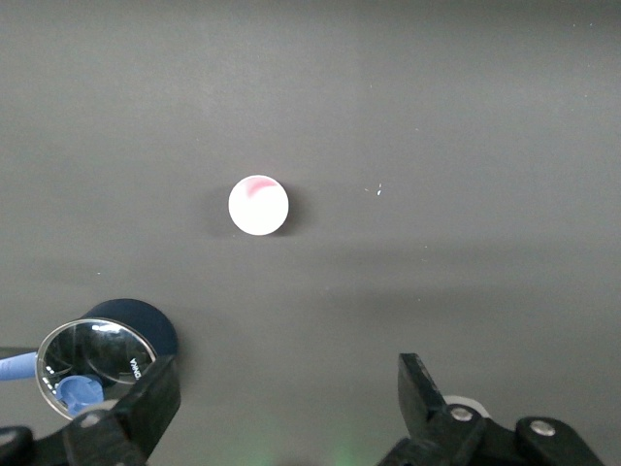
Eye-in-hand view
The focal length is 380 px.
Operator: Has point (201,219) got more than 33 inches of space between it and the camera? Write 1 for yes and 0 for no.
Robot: 0
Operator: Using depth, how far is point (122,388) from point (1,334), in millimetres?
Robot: They're about 242 millimetres apart.
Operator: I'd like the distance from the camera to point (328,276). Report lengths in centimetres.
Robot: Close to 58.7 centimetres.
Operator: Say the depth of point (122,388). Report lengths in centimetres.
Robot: I'd estimate 54.1 centimetres.
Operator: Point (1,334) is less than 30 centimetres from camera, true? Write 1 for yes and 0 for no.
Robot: 0
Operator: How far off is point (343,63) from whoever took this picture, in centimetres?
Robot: The camera is 51.8 centimetres from point (343,63).
